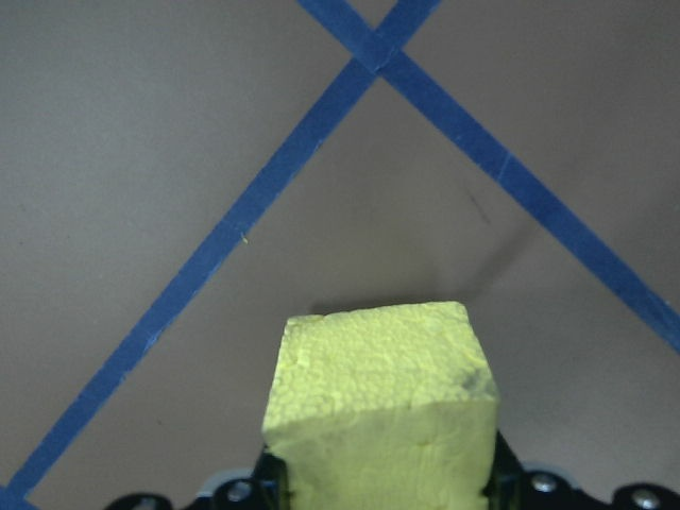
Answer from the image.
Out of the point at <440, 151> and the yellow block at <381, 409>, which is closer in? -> The yellow block at <381, 409>
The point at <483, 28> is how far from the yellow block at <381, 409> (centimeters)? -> 11.7 cm
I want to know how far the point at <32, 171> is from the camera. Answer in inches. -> 6.6 in
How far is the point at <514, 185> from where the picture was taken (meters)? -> 0.165 m
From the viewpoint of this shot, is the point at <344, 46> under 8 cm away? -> Nope
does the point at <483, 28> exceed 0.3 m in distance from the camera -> Nope
